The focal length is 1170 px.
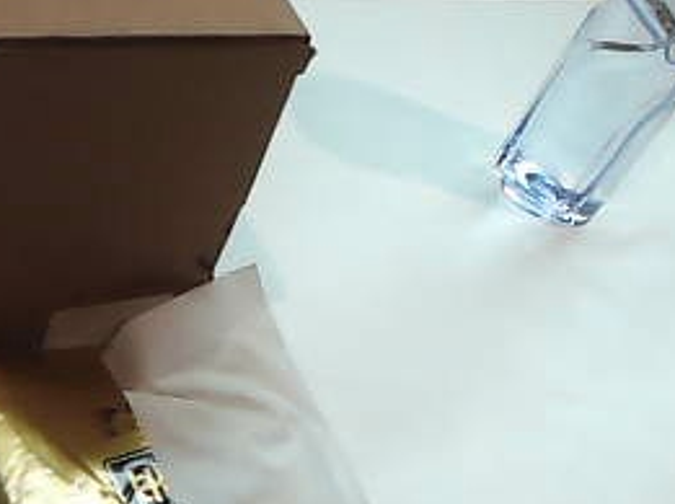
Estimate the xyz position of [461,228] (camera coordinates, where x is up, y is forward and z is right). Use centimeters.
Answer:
(1.1, 57.6, 6.1)

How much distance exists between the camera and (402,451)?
465 mm

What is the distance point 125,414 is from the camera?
1.144ft

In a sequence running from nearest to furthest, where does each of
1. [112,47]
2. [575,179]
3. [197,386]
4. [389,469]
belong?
[112,47], [197,386], [389,469], [575,179]

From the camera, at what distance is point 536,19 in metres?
0.749

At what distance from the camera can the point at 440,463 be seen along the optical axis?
46.8cm

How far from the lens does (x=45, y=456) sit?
333mm

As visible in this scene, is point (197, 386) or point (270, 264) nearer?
point (197, 386)

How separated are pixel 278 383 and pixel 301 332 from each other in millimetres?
103

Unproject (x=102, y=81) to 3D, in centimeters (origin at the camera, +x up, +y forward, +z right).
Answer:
(4.2, 29.6, -5.8)

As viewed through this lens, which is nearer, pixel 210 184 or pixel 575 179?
pixel 210 184

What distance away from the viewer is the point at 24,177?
1.018 ft

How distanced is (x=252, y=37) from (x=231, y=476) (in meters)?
0.130

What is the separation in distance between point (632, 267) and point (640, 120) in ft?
0.284

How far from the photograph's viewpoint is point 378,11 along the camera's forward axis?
2.244 ft

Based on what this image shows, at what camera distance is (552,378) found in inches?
20.73

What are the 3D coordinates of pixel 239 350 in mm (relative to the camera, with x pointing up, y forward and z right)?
(-32, 386, -32)

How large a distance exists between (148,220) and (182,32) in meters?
0.069

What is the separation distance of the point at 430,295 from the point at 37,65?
283 millimetres

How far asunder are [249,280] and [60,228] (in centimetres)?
8.3

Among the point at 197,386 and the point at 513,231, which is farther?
the point at 513,231

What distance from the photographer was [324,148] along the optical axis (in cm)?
57.7

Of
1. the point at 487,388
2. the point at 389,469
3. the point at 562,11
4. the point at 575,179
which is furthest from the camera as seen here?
the point at 562,11
